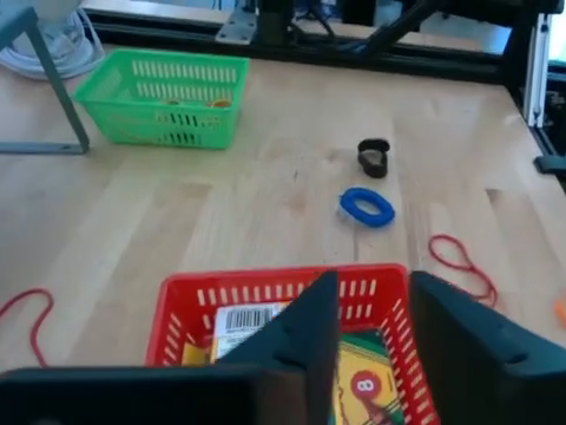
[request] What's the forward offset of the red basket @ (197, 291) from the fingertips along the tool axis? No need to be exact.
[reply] About 0.11 meters.
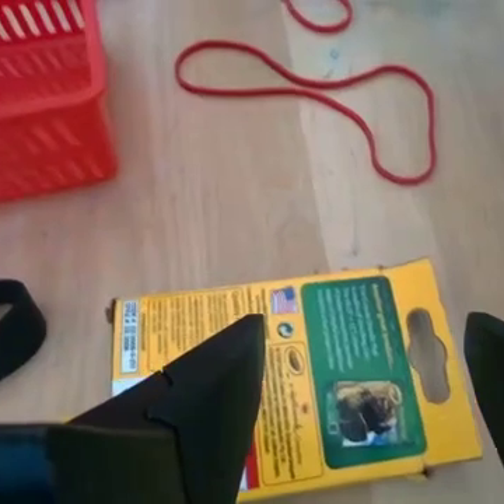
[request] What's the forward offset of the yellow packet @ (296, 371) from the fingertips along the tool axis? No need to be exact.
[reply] About 0.04 meters.
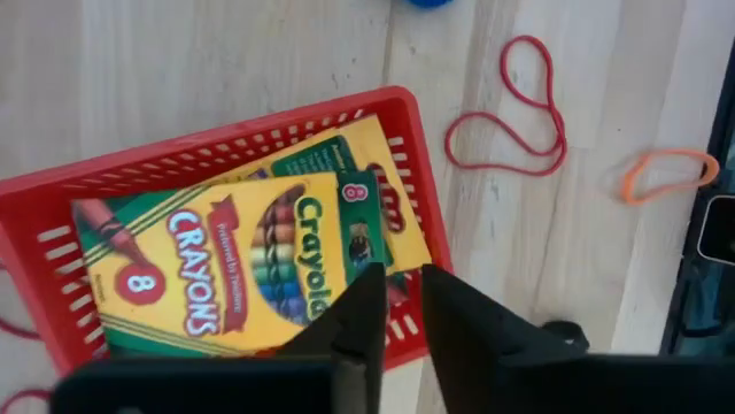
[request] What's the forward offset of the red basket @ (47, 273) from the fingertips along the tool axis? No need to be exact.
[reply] About 0.02 meters.
